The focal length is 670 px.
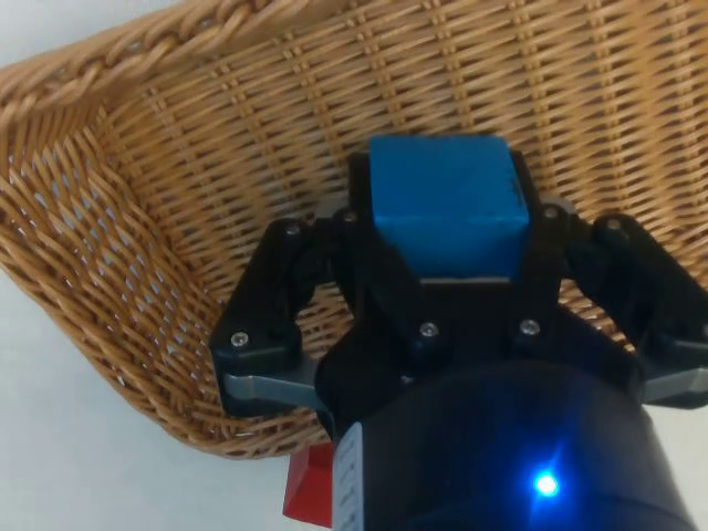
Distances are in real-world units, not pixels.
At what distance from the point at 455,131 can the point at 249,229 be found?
95 mm

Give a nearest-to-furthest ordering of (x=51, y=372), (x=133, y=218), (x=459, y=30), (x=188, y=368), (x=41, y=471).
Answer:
(x=459, y=30) → (x=133, y=218) → (x=188, y=368) → (x=51, y=372) → (x=41, y=471)

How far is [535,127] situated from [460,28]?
4.8 centimetres

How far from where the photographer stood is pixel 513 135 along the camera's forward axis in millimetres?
256

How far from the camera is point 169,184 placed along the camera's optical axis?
0.274 m

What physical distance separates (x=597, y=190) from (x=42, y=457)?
35.8cm

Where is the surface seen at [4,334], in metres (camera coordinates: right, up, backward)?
(-0.184, -0.030, -0.355)

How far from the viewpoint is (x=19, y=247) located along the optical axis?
237mm

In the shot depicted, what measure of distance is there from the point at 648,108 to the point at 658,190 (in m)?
0.036

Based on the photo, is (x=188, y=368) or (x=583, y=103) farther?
(x=188, y=368)

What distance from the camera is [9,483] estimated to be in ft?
1.443

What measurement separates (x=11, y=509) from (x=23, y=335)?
17.5 centimetres

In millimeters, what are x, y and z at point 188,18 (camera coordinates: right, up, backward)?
(-46, 72, -188)

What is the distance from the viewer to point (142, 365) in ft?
0.923

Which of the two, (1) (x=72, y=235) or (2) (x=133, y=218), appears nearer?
(1) (x=72, y=235)

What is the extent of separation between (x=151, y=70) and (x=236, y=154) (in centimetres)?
6.1

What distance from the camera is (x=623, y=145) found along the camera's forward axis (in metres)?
0.257

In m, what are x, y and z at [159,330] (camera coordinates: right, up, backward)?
(-0.084, -0.023, -0.289)

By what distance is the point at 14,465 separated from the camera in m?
0.427

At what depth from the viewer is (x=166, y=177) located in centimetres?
27.2

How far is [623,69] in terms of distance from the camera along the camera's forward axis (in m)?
0.239

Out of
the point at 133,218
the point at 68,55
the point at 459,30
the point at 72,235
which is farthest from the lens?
the point at 133,218

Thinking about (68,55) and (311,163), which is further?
(311,163)
